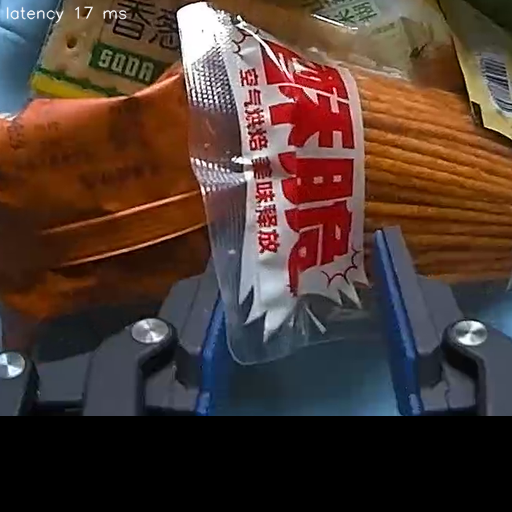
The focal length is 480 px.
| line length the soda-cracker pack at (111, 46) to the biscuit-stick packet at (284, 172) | 7.4 cm. |
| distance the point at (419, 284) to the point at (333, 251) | 2.6 cm. |
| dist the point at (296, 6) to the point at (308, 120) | 5.9 cm. |
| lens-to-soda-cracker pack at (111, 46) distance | 14.0 cm. |
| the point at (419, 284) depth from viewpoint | 9.6 cm. |
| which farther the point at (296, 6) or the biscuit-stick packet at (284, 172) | The point at (296, 6). |
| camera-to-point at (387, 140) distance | 12.4 cm. |
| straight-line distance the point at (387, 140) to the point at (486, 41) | 9.6 cm. |
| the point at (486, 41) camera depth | 17.8 cm. |
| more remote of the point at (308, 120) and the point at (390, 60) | The point at (390, 60). |
